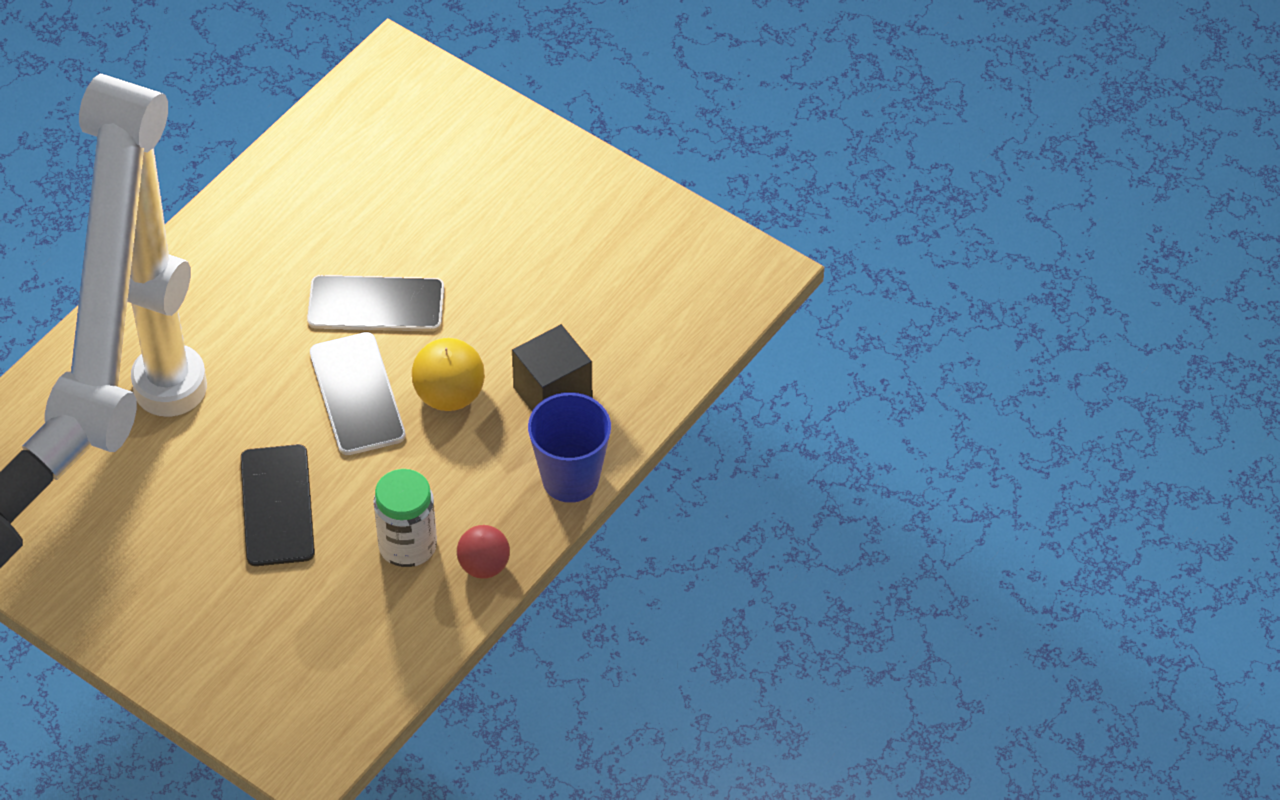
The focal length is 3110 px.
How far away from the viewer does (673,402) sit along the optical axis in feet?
11.294

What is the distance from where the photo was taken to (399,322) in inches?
137.62

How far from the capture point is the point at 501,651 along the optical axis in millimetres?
4351

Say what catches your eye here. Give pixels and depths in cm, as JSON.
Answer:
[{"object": "phone", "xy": [277, 505], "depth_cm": 334.8}, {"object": "jar", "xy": [405, 518], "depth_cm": 323.5}]

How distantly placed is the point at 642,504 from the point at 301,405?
3.729 ft

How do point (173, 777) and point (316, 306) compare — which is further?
point (173, 777)

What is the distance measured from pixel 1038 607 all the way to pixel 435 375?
1326 millimetres

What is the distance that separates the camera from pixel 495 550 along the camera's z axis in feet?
10.713

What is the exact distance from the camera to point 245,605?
10.768 feet

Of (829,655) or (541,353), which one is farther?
(829,655)

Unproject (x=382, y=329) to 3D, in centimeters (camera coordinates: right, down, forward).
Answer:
(-28.9, -7.9, 349.6)

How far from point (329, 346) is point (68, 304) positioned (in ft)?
4.399

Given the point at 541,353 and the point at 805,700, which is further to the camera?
the point at 805,700

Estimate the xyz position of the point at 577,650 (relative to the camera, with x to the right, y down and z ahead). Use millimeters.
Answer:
(-87, 350, 4352)

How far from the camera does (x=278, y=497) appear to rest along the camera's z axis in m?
3.354

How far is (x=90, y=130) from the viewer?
10.121 ft

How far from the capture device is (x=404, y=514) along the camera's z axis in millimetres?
3229

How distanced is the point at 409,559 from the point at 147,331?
37.4 cm
